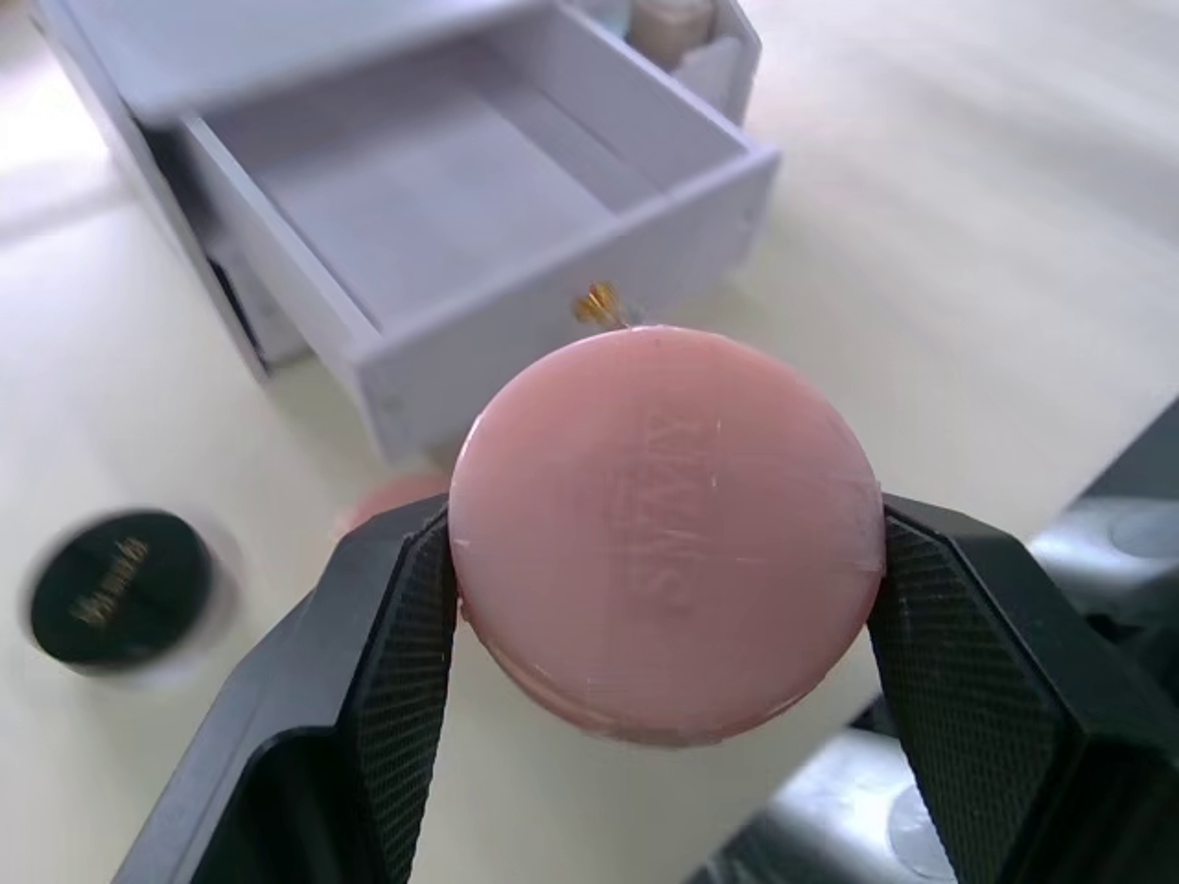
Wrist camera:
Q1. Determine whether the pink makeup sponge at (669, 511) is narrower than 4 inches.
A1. yes

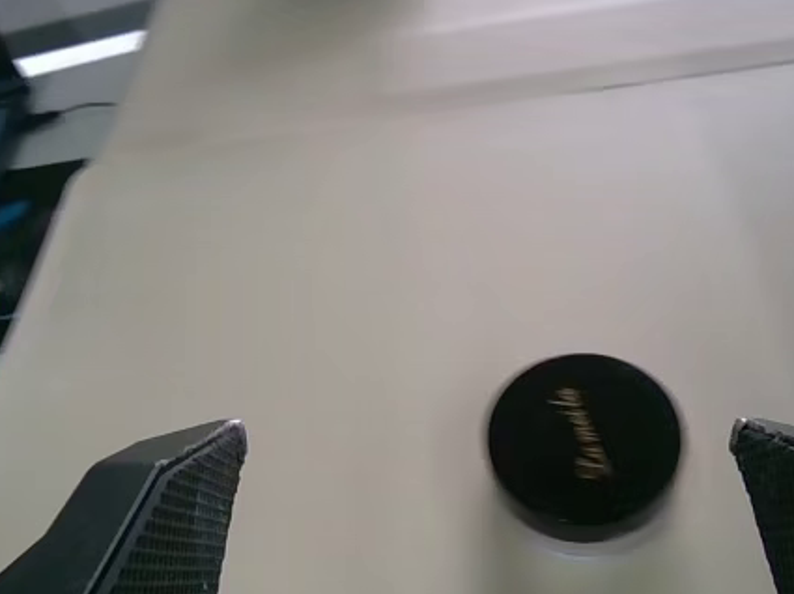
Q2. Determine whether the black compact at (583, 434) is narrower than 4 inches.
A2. yes

